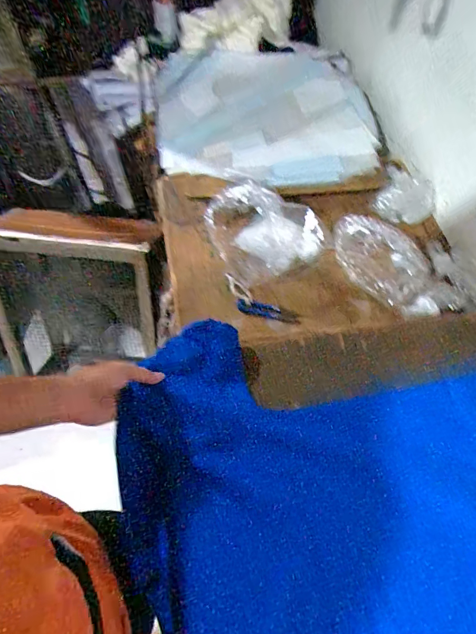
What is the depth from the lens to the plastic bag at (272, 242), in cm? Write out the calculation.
Opposite edges: (216, 252), (311, 209)
True size across the view ≈ 20.9 cm
Size in the image = √((311 - 216)² + (252 - 209)²) = 104 px
Focal length ≈ 410 px
Depth = focal length · true size / size in the image = 410 · 20.9 / 104 = 82.4 cm
